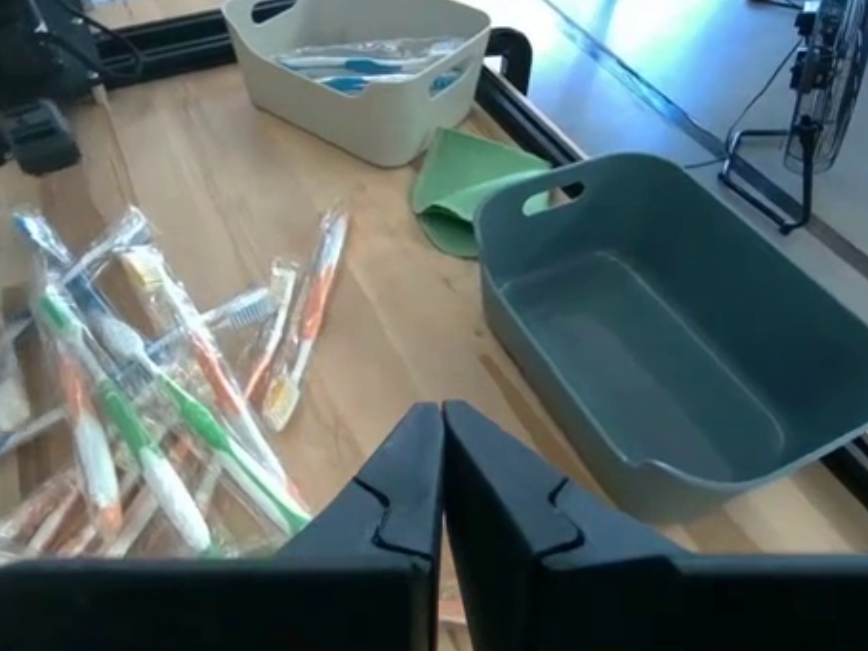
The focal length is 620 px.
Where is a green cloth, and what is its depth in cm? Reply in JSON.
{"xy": [474, 165], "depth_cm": 47.9}
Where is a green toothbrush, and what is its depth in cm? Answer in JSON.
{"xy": [260, 485], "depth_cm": 30.1}
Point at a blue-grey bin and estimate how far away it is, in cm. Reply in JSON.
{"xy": [710, 375], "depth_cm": 36.8}
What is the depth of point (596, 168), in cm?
38.2
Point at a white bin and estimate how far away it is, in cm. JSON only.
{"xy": [353, 8], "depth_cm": 56.3}
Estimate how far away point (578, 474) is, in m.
0.334
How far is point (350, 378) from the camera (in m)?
0.371
